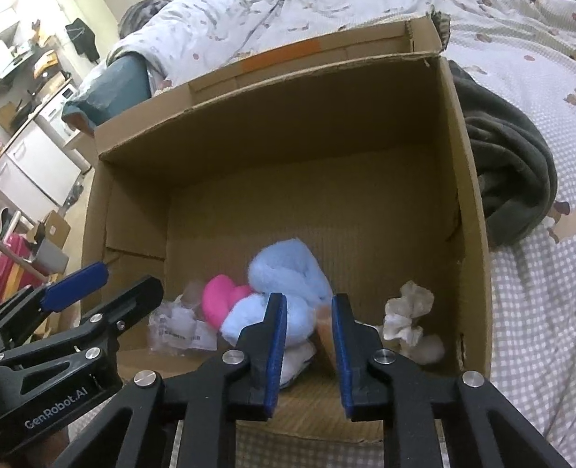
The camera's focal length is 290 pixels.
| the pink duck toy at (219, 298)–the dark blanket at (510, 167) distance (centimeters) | 24.5 |
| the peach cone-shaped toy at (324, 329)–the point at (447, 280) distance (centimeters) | 9.2 |
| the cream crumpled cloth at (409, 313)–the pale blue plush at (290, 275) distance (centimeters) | 7.5 |
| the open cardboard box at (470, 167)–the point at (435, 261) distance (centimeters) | 10.2 |
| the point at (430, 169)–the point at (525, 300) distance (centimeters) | 13.0 |
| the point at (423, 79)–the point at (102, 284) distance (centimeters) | 25.0 |
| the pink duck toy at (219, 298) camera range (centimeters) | 21.3 |
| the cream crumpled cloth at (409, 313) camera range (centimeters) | 14.9 |
